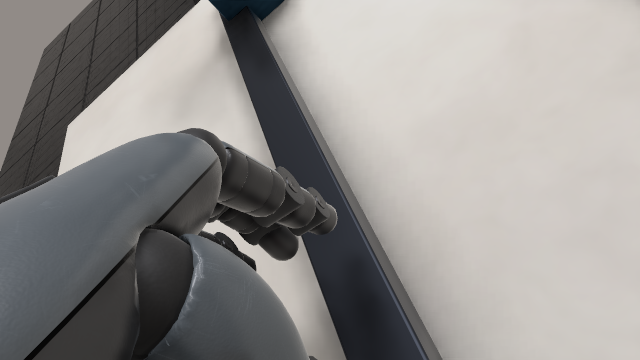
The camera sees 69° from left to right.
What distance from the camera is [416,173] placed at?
27.7 cm

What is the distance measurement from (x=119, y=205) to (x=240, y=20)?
0.445 m

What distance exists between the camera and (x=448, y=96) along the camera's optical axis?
29.4 cm

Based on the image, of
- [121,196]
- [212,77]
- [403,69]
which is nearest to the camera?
[121,196]

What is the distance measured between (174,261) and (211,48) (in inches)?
20.51

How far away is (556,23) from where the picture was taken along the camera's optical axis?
0.275 m

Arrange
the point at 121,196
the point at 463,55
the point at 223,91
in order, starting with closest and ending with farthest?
the point at 121,196, the point at 463,55, the point at 223,91

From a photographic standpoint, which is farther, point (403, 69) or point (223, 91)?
point (223, 91)

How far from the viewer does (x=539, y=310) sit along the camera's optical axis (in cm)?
19.9

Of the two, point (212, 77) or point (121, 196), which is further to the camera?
point (212, 77)

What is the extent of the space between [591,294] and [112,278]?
189 millimetres

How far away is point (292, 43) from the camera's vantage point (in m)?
0.451

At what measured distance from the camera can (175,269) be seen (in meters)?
0.083

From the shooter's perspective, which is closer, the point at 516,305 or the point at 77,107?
the point at 516,305

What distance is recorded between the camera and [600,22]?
0.843 feet

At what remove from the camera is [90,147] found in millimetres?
630

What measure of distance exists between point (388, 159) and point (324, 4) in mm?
227

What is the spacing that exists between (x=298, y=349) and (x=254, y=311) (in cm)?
1.6

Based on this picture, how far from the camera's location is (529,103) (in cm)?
25.6

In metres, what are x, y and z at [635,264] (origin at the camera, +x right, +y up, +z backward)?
(0.127, -0.034, -0.187)

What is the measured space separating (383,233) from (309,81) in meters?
0.179

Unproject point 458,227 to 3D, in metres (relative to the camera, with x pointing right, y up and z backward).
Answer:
(0.072, -0.025, -0.242)

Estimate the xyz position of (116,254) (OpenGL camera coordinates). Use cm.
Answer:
(-3.3, -1.2, -7.5)
